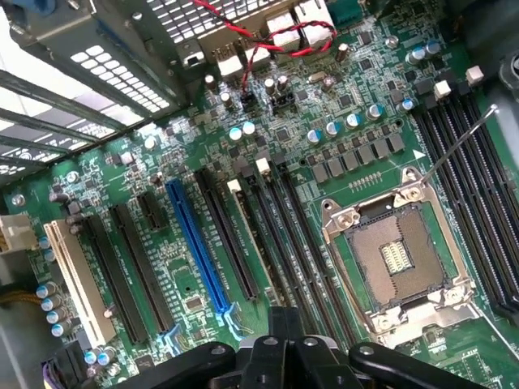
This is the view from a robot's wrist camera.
- Toward the open CPU socket: must the ram shift left or right in the frame?
= right
- Is the 1.3 inches opening of the gripper wide enough for the open CPU socket? Answer yes or no.
= no
